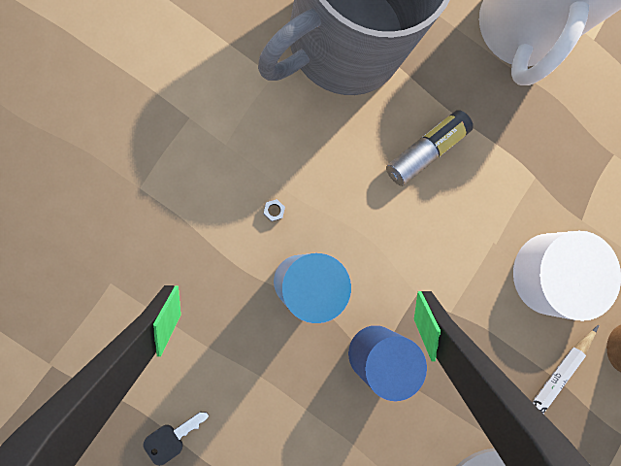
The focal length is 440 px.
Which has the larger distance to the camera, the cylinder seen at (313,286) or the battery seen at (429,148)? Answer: The battery
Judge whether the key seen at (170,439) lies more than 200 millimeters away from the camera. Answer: Yes
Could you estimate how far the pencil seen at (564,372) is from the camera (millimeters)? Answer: 309 millimeters
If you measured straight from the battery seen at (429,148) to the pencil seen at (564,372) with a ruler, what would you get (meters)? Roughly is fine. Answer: 0.18 meters
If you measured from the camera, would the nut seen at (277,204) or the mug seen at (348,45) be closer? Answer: The mug
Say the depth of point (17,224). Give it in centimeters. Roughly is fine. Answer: 27 centimeters
